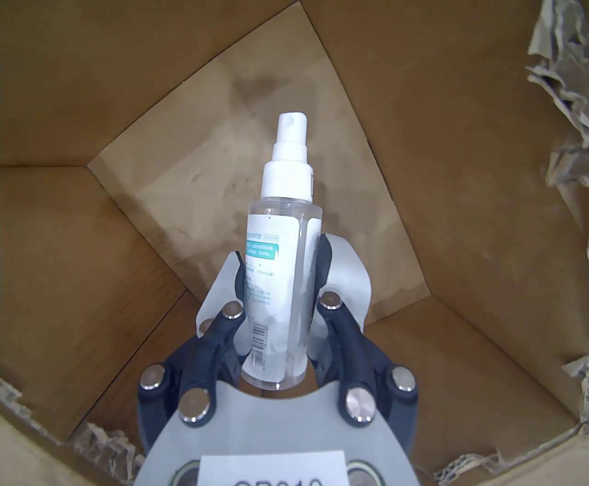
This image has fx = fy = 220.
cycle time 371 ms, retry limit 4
Input: What depth does the camera see the point at (465, 197) at? Measure in cm. Tell me briefly.
Output: Estimated at 11.2 centimetres.
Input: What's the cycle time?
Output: 371 ms
Input: how far between the open brown cardboard box @ (437, 183) and the point at (394, 100)
Measure in cm. Tell me briefly.
Output: About 5.5 centimetres.
Input: So how far away from us is the point at (394, 100) in this picture? Measure in cm. Tell me briefly.
Output: It's 12.3 centimetres away.
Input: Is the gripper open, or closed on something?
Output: closed on something
Input: Please verify whether the lens is less than 30 centimetres from the open brown cardboard box @ (437, 183). True or false?
Output: True
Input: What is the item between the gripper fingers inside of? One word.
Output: box
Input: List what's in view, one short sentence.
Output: A clear spray bottle with a white top and label, a grey and dark blue gripper, and a brown cardboard box with torn edges.
